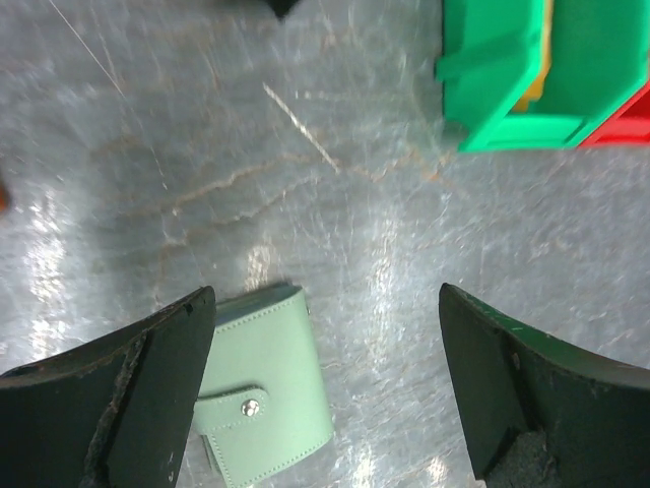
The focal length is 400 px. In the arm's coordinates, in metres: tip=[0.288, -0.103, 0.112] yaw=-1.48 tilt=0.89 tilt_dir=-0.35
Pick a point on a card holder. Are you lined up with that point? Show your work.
Card holder: at (262, 417)
Going straight down, the gripper lands at: (251, 265)
Offset right in the image: about 0.001 m
Offset up in the image: about -0.088 m
Image right, in the arm's axes = (cos(yaw), sin(yaw)) = (cos(-1.48), sin(-1.48)) = (0.091, -0.996)
Image up, in the arm's axes = (-sin(yaw), cos(yaw)) = (0.996, 0.091)
Move = offset right * image right + offset up * image up = 0.001 * (0.091, -0.996) + (-0.088) * (0.996, 0.091) = (-0.088, -0.009) m
Goal = tip + move = (0.288, -0.103) + (-0.088, -0.009) = (0.200, -0.112) m
Length of the move = sqrt((-0.088)^2 + (-0.009)^2) = 0.088 m
Lined up (within 0.02 m)? 0.088 >= 0.02, so no
